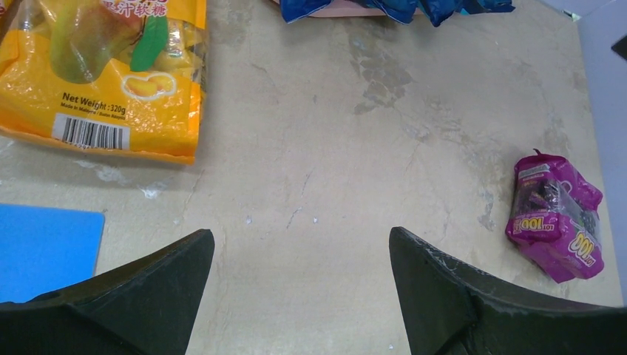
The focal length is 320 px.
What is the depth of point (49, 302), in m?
0.065
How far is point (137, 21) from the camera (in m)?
0.239
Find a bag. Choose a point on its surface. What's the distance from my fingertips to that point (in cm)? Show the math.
Where the fingertips would meet: at (301, 234), depth ≈ 14.8 cm
Bag: at (554, 231), depth ≈ 40.8 cm
Ahead = object depth - fingertip depth = 40.8 - 14.8 = 26.0 cm
Right of the fingertips ≈ 31.4 cm
Down from the fingertips ≈ 4.1 cm
Straight-line distance = sqrt(ahead^2 + right^2 + down^2) = sqrt(26.0^2 + 31.4^2 + 4.1^2) = 41.0 cm
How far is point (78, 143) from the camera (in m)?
0.215
